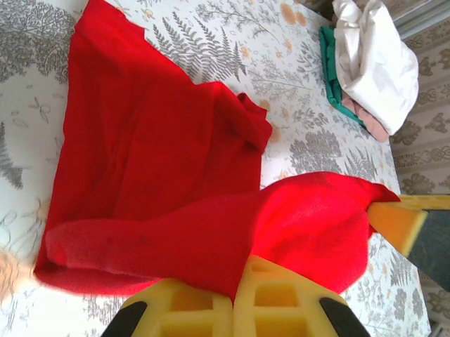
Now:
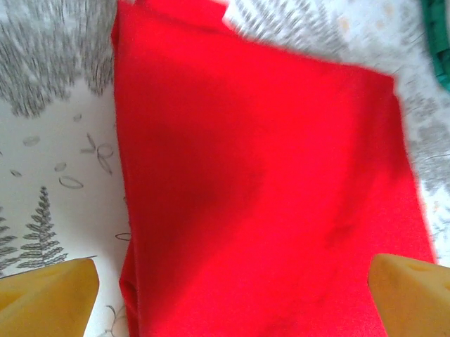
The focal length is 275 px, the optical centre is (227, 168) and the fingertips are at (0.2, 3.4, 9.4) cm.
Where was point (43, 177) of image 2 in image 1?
[3, 117]
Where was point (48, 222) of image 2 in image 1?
[2, 143]
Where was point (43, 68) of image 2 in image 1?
[9, 54]
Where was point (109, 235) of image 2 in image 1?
[42, 159]
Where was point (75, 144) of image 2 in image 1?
[26, 102]
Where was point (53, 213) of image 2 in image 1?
[6, 139]
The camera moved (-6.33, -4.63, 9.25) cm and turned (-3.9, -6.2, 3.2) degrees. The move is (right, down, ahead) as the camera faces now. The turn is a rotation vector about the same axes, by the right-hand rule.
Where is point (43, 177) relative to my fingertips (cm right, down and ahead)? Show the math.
In image 1: (3, 117)
Lens distortion: small
Without the rotation = (3, 117) rotated by (3.9, 6.2, -3.2) degrees = (43, 113)
Disparity in y = 113 - 177 = -64 px
Pixels from centre = 113 - 168 = -55 px
Depth = (focal length * move down - pixels from centre * move ahead) / disparity = (275 * (-4.63) - (-55) * 9.25) / (-64) = (-1273.25 - (-508.75)) / (-64) = -764.5 / (-64) = 11.9 cm
Right of the camera = (x - centre x) * depth / focal length = (43 - 227) * 11.9 / 275 = -8.0 cm
Down from the camera = (y - centre y) * depth / focal length = (177 - 168) * 11.9 / 275 = 0.4 cm
Offset = (right, down, depth) - fingertips = (-8.0, 0.4, 11.9) - (0.2, 3.4, 9.4) = (-8.2, -3.0, 2.5) cm
Between the fingers? no
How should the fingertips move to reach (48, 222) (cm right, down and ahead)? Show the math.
In image 1: (2, 143)
Lens distortion: small
Without the rotation = (2, 143) rotated by (3.9, 6.2, -3.2) degrees = (45, 138)
Disparity in y = 138 - 222 = -84 px
Pixels from centre = 138 - 168 = -30 px
Depth = (focal length * move down - pixels from centre * move ahead) / disparity = (275 * (-4.63) - (-30) * 9.25) / (-84) = (-1273.25 - (-277.5)) / (-84) = -995.75 / (-84) = 11.9 cm
Right of the camera = (x - centre x) * depth / focal length = (48 - 227) * 11.9 / 275 = -7.7 cm
Down from the camera = (y - centre y) * depth / focal length = (222 - 168) * 11.9 / 275 = 2.3 cm
Offset = (right, down, depth) - fingertips = (-7.7, 2.3, 11.9) - (0.2, 3.4, 9.4) = (-7.9, -1.1, 2.5) cm
Between the fingers? no
